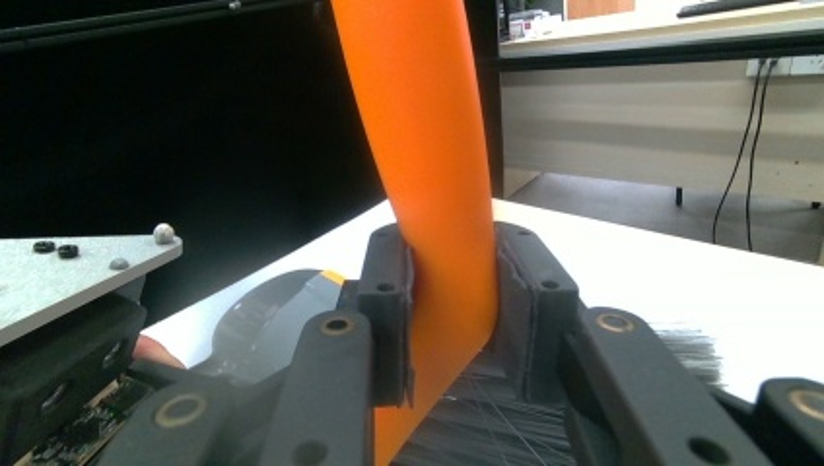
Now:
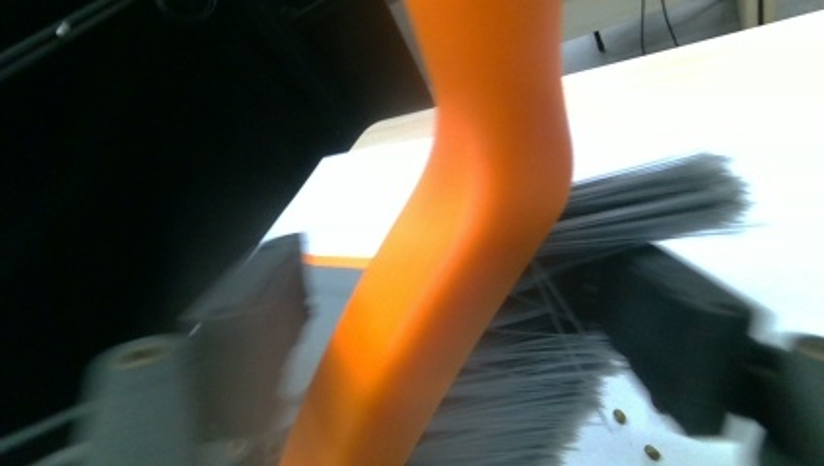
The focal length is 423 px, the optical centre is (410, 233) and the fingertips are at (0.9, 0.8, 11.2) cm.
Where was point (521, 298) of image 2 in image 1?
[467, 403]
